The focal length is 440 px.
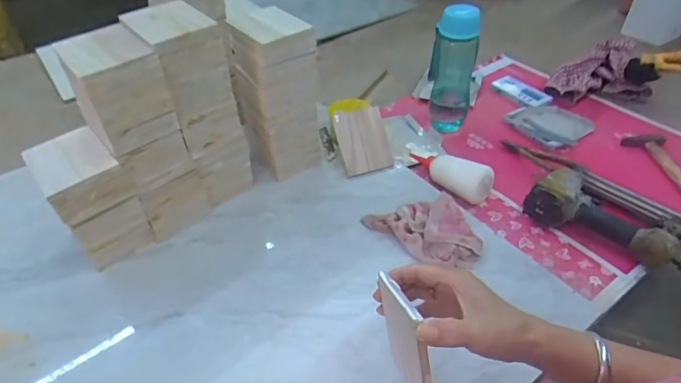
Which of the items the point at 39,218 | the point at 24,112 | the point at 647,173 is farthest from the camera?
the point at 24,112

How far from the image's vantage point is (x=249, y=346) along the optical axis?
21.27 inches

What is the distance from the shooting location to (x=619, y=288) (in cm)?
59.7

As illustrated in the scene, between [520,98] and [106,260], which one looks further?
[520,98]

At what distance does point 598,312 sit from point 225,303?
49.0 cm

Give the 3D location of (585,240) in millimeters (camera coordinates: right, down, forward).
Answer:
(364, 73, 649)

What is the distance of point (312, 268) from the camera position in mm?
626

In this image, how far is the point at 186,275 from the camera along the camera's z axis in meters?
0.618

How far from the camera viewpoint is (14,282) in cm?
61.2

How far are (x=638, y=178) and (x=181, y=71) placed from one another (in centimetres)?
82.0

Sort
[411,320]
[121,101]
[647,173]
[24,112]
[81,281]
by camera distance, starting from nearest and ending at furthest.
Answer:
[411,320] < [121,101] < [81,281] < [647,173] < [24,112]

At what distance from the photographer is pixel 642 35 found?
1.153 m

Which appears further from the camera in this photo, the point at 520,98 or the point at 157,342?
the point at 520,98

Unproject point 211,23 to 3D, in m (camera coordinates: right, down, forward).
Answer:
(-0.161, -0.211, 0.548)

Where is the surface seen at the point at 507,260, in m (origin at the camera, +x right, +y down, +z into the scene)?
(0.239, 0.098, 0.626)

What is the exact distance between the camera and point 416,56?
47.27 inches

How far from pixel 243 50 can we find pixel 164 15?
12.0 centimetres

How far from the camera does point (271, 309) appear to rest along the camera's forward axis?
1.891ft

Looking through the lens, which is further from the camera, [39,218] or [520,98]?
[520,98]

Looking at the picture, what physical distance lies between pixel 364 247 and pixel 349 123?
247 mm

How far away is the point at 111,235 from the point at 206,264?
13.2cm

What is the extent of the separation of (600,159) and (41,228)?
96.9cm

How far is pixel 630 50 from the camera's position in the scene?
39.63 inches
